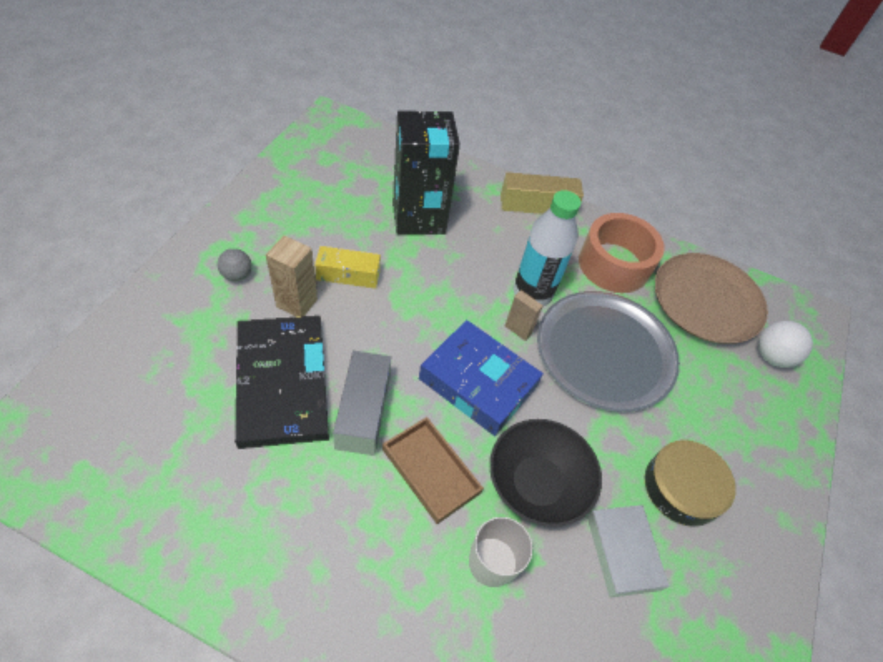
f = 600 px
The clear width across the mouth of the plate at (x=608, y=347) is 6.5 inches.
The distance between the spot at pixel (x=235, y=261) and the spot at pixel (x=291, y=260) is 4.1 inches.
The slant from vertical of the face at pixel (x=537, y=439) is 47°.
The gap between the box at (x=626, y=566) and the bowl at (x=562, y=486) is 0.4 inches.
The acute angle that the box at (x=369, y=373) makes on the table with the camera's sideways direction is 83°.
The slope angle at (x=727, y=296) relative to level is 0°.
